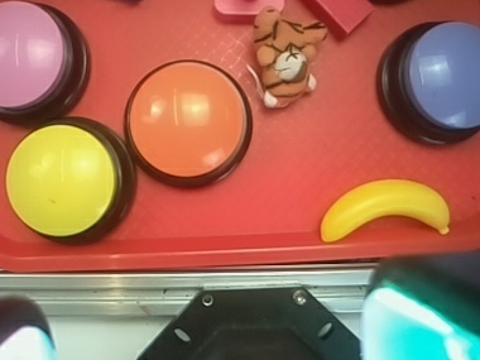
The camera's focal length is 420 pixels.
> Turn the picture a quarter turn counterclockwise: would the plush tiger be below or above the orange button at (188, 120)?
above
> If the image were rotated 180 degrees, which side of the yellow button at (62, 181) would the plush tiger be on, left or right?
left
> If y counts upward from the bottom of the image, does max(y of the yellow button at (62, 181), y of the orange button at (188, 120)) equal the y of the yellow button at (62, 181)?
no
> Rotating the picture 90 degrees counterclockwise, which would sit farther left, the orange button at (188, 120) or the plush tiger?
the plush tiger
